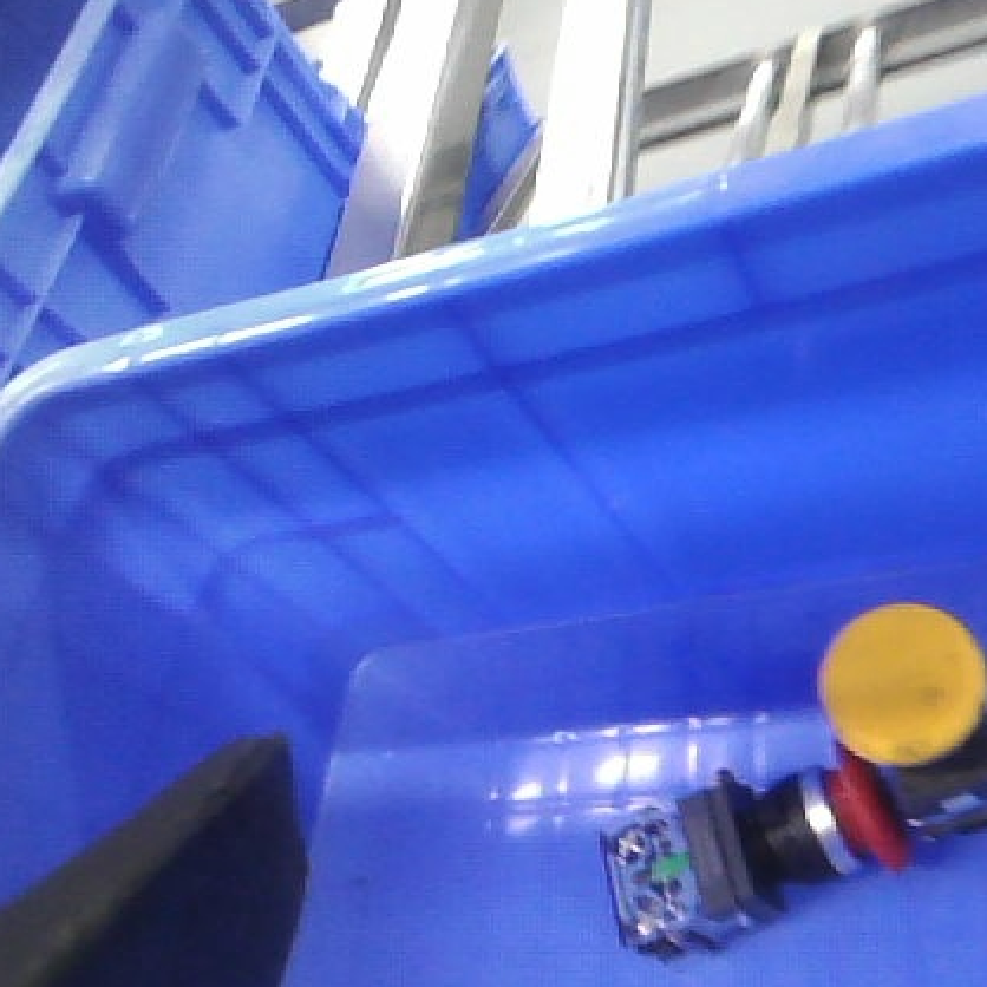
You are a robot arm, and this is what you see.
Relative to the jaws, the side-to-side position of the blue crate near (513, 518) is 41 millimeters to the left.
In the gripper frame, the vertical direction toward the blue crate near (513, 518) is down.
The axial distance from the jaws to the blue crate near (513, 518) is 220 millimeters.
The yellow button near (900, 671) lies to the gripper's right.
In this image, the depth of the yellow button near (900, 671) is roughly 263 millimeters.
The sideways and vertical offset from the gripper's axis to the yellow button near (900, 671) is 56 millimeters to the right and 60 millimeters down.
